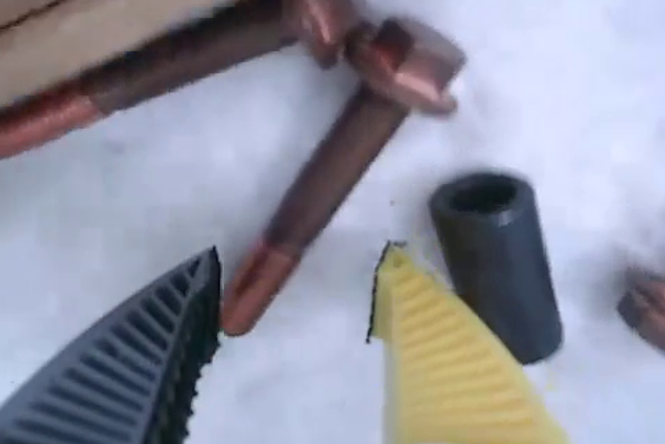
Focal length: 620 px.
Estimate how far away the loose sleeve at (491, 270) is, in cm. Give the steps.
Actual size ≈ 1.9 cm
Edge pixels: (450, 279), (546, 258)
Size in pixels = √((546 − 450)² + (279 − 258)²) = 98 px
Distance from the camera = focal length × actual size / size in pixels = 620 × 1.9 / 98 = 12.0 cm
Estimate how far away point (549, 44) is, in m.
0.118
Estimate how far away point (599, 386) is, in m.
0.151
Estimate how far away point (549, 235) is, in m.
0.134
